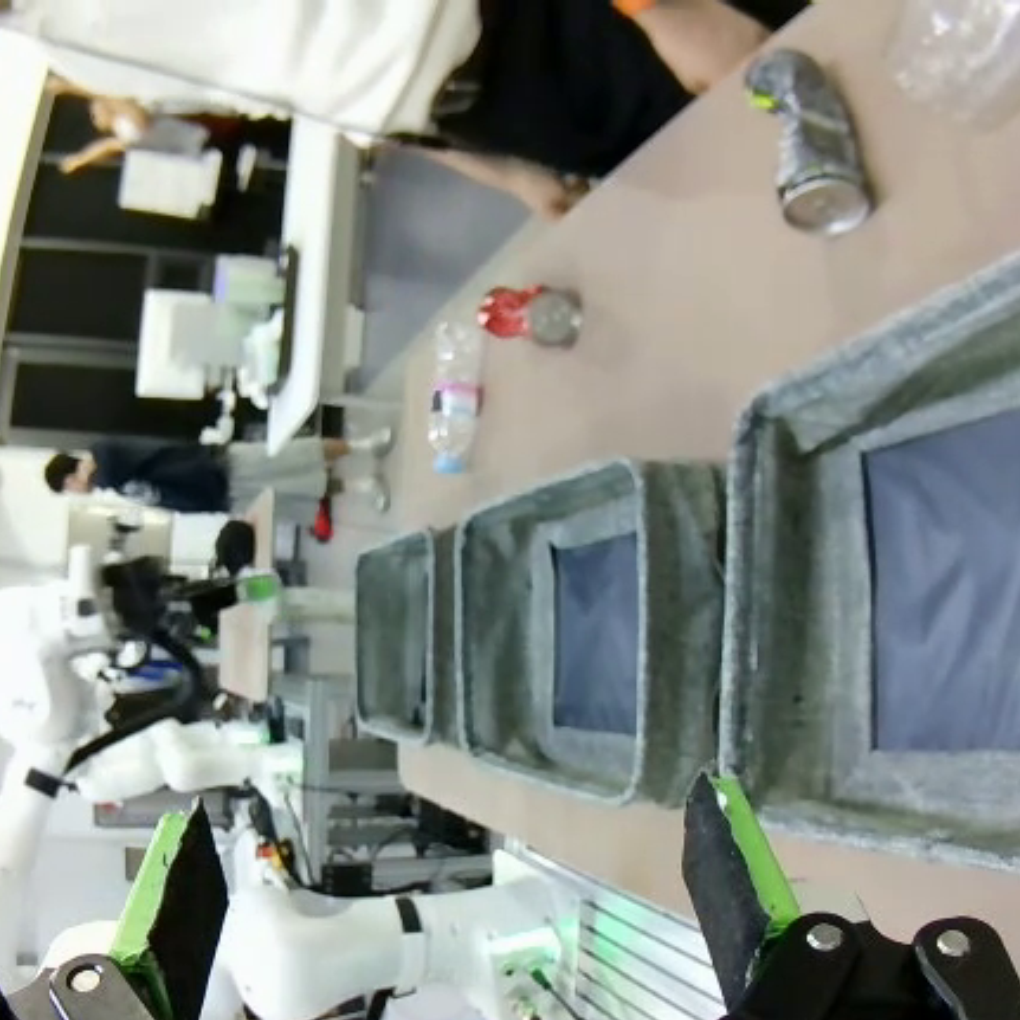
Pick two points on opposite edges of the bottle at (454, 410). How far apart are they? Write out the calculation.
True size ~ 16.9 cm
Edges: (450, 473), (461, 324)
Size in pixels = sqrt((461 - 450)**2 + (473 - 324)**2) = 149 px
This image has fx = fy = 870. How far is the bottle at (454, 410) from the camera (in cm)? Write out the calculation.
Depth = focal length * true size / size in pixels = 870 * 16.9 / 149 = 98.7 cm
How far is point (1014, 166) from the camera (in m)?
0.314
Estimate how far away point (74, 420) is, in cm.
590.9
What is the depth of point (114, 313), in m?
5.405
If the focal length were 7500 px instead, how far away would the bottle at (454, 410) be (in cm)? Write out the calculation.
Depth = focal length * true size / size in pixels = 7500 * 16.9 / 149 = 850.7 cm
